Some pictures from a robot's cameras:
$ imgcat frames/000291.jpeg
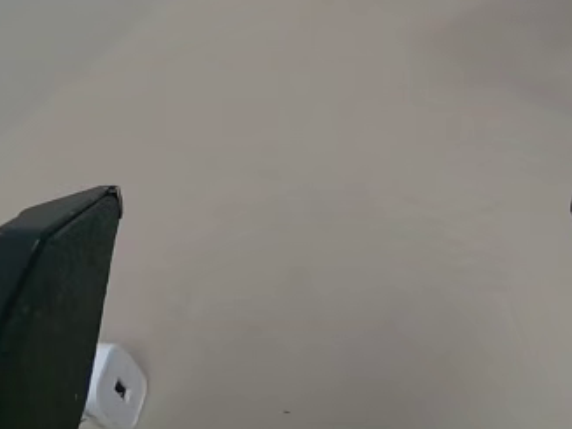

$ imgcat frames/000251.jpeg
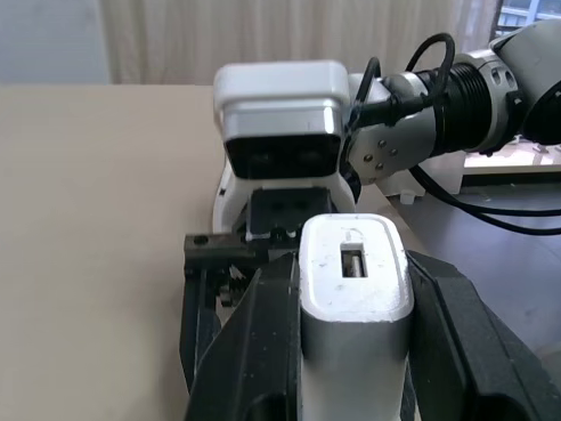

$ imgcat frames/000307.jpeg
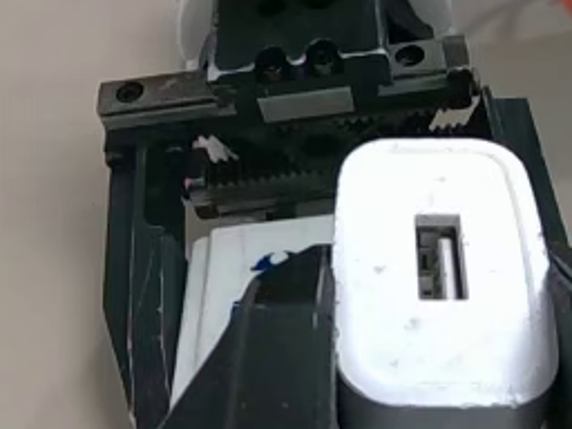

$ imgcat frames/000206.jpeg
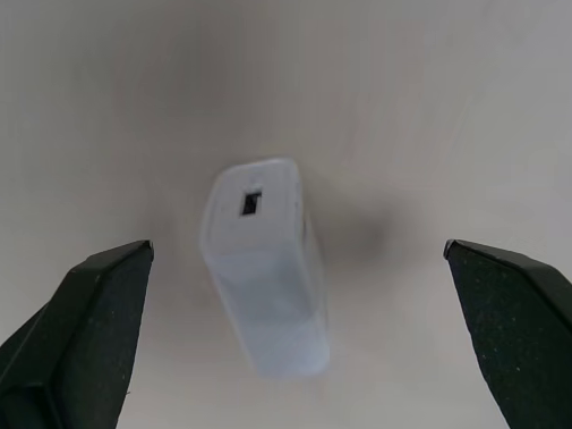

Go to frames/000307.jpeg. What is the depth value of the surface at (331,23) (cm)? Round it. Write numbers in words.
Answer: Seventeen centimetres
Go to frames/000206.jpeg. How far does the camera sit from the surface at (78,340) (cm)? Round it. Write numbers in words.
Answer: Six centimetres
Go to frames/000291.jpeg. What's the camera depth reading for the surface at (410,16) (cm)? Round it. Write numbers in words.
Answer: Thirty-seven centimetres
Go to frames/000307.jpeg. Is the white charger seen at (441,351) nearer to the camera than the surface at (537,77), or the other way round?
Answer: The white charger seen at (441,351)
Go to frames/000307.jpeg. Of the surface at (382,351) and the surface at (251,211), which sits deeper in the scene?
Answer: The surface at (251,211)
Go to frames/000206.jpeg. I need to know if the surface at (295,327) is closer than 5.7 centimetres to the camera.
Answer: No
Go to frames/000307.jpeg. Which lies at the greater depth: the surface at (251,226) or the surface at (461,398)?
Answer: The surface at (251,226)
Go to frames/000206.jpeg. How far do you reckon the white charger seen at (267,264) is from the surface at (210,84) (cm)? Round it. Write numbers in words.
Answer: Four centimetres
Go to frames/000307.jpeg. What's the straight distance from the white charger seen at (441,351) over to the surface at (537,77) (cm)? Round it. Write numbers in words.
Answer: Twenty-one centimetres
